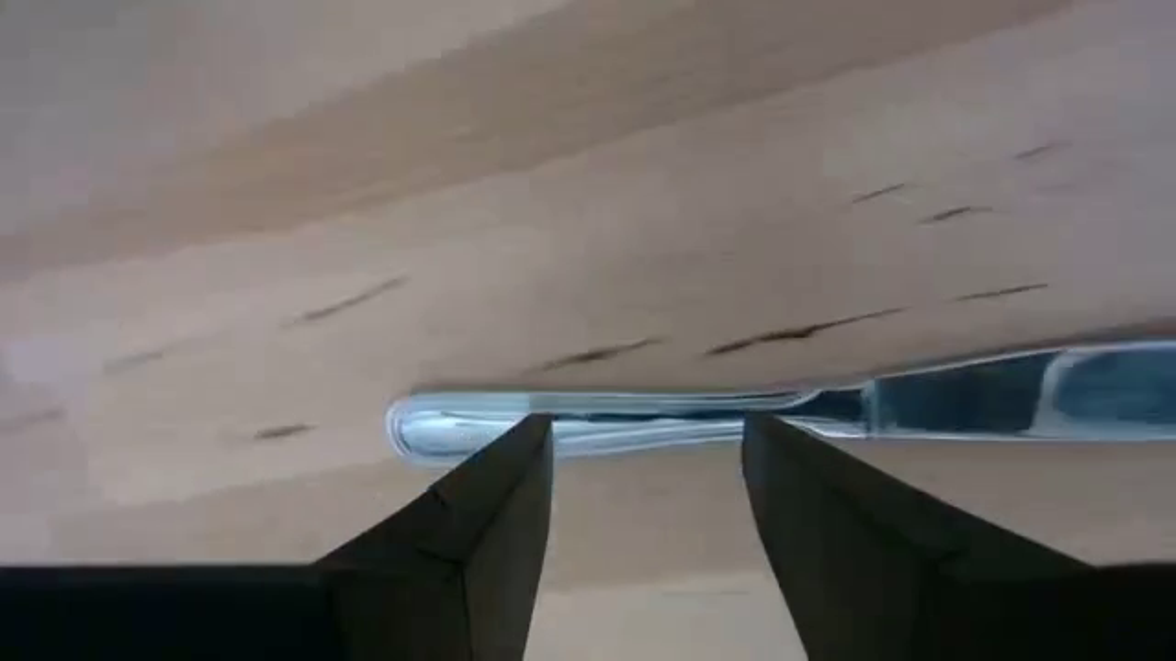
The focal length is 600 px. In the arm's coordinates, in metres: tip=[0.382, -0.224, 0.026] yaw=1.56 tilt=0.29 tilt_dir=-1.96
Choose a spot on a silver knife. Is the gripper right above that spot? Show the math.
Silver knife: at (882, 408)
Going straight down, the gripper lands at: (672, 380)
Error right in the picture ≈ 0.046 m
Error up in the picture ≈ -0.003 m
Picture right, in the arm's axes = (cos(yaw), sin(yaw)) = (cos(1.56), sin(1.56)) = (0.011, 1.000)
Picture up, in the arm's axes = (-sin(yaw), cos(yaw)) = (-1.000, 0.011)
Move = error right × picture right + error up × picture up = 0.046 × (0.011, 1.000) + (-0.003) × (-1.000, 0.011) = (0.004, 0.046) m
Goal = tip + move = (0.382, -0.224) + (0.004, 0.046) = (0.386, -0.178) m
Distance to move = √(0.004² + 0.046²) = 0.046 m
Lined up (within 0.02 m)? 0.046 ≥ 0.02, so no
